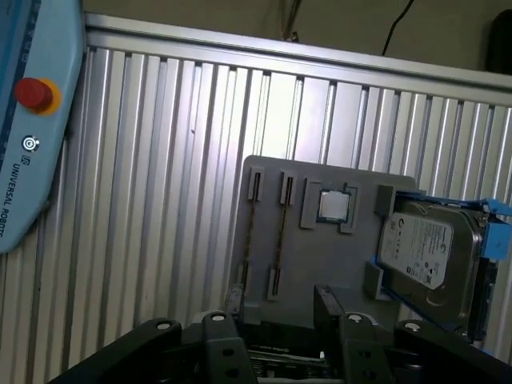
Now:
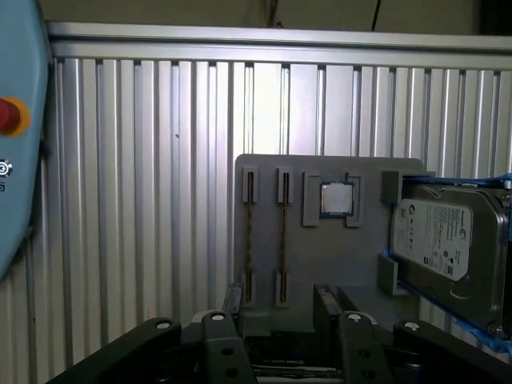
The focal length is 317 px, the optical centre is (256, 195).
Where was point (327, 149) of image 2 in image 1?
[330, 158]
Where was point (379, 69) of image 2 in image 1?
[385, 91]
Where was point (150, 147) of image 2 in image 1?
[166, 139]
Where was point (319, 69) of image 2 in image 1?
[331, 84]
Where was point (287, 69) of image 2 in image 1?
[301, 81]
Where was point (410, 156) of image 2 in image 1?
[405, 173]
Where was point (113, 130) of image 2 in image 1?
[134, 119]
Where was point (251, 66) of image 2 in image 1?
[268, 75]
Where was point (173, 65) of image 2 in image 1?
[196, 65]
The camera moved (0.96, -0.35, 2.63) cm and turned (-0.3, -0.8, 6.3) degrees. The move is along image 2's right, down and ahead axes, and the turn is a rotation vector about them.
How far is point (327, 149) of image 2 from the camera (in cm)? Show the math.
Match in image 1: (330, 158)
Lens distortion: small
Corrected for the turn = (330, 158) rotated by (0.3, 0.8, -6.3) degrees = (330, 148)
Shift in x = 330 - 327 = 3 px, too small to triangulate
Depth ≈ 34.6 cm
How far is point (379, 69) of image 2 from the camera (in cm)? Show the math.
Match in image 1: (385, 91)
Lens distortion: small
Corrected for the turn = (385, 91) rotated by (0.3, 0.8, -6.3) degrees = (378, 75)
Shift in y = 75 - 69 = 6 px, too small to triangulate
Depth ≈ 34.4 cm
